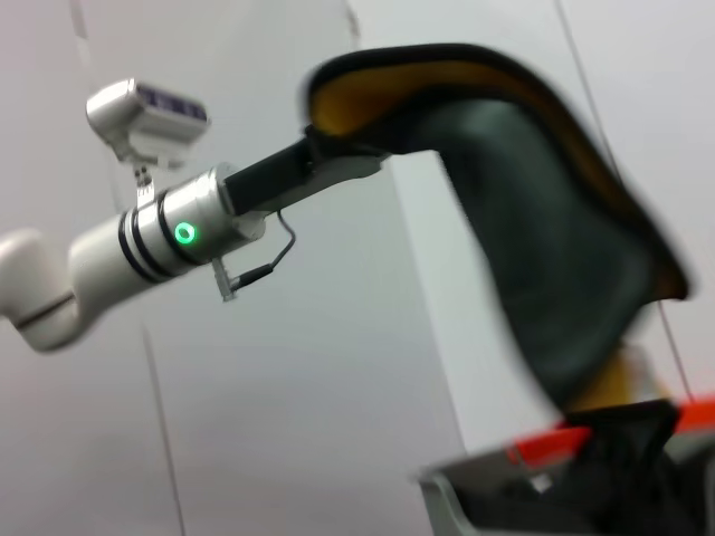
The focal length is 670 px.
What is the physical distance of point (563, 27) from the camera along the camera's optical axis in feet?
2.399

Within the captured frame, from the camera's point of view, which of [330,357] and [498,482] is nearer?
[498,482]

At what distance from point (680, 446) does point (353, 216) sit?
518 millimetres

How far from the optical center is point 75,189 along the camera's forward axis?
0.790m

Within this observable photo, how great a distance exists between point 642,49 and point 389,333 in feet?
1.531

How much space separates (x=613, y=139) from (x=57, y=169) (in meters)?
0.612

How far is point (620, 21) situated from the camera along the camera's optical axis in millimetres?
669

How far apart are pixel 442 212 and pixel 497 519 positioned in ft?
1.706

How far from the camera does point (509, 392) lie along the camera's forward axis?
2.729 ft

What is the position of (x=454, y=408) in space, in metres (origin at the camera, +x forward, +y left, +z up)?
(0.940, -0.123, -0.192)

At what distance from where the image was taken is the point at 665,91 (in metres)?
0.637

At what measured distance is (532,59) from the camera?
2.523ft

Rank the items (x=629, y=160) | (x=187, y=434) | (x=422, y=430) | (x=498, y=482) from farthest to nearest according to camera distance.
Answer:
(x=422, y=430)
(x=187, y=434)
(x=629, y=160)
(x=498, y=482)

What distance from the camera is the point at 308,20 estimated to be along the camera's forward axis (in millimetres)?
991

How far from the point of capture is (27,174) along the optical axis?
77.1 centimetres

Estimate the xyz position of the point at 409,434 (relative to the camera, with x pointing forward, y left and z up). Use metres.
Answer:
(0.901, -0.059, -0.220)

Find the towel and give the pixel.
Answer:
[536,258]
